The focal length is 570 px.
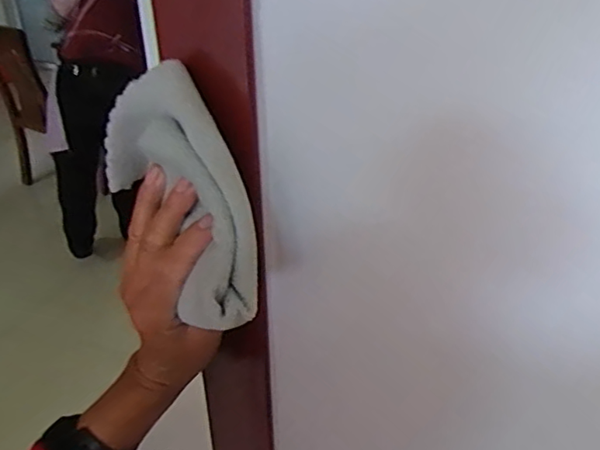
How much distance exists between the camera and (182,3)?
326 millimetres

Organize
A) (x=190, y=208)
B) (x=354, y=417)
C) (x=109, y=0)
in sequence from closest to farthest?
(x=190, y=208) → (x=354, y=417) → (x=109, y=0)

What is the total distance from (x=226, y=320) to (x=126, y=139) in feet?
0.434

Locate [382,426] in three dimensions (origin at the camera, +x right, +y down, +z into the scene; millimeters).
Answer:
(63, 154, 432)

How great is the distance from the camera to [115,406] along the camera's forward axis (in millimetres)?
416

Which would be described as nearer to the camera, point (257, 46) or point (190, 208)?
point (257, 46)

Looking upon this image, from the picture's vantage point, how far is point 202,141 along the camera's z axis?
325 mm

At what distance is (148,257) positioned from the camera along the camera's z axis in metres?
0.365

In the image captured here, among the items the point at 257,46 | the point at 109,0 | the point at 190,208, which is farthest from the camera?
the point at 109,0

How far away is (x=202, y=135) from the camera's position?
0.325 m

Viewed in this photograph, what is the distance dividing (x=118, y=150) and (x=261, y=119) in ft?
0.322

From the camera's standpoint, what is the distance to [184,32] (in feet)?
1.103

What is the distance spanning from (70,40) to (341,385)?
2.258m

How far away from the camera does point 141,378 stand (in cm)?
41.1

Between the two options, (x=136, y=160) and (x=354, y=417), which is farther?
(x=354, y=417)

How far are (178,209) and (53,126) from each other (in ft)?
7.039

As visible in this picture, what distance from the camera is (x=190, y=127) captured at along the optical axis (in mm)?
329

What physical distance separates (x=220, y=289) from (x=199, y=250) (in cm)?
3.4

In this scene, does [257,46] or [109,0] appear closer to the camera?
[257,46]

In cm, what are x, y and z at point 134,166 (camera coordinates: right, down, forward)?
(-10.8, -3.9, 38.4)

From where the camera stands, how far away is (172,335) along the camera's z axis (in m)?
0.382

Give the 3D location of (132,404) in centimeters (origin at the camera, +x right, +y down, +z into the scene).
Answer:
(-11.8, 12.7, 41.3)

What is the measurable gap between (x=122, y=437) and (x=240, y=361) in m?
0.170
